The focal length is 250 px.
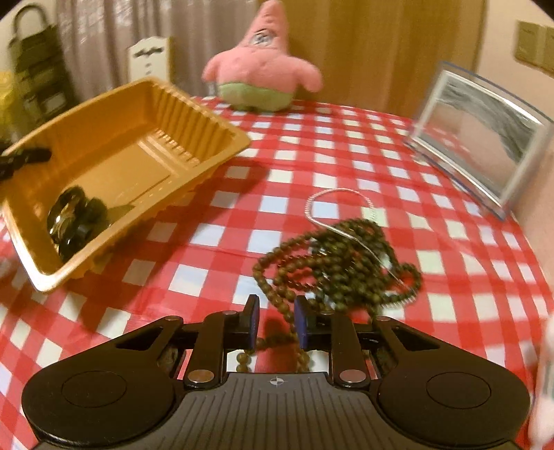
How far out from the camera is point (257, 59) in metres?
0.382

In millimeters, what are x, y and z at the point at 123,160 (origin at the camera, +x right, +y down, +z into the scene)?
(-203, -103, 287)

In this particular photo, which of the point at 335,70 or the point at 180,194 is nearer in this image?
the point at 180,194

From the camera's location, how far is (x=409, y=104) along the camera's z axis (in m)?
0.481

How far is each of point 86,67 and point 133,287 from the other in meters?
2.071

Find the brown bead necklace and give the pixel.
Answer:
(339, 267)

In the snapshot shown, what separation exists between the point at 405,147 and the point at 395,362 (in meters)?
0.431

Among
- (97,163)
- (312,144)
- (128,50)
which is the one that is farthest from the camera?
(128,50)

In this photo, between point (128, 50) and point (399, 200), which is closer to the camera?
point (399, 200)

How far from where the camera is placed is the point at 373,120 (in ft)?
1.522

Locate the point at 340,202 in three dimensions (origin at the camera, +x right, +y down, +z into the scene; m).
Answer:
(0.069, -0.040, 0.277)

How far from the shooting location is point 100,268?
0.677 feet

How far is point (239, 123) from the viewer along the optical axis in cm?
42.7

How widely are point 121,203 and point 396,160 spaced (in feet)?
1.258

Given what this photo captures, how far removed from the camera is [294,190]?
0.953 ft

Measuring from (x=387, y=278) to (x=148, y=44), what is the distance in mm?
1671

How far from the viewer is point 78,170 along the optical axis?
10.11 inches

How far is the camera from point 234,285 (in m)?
0.202
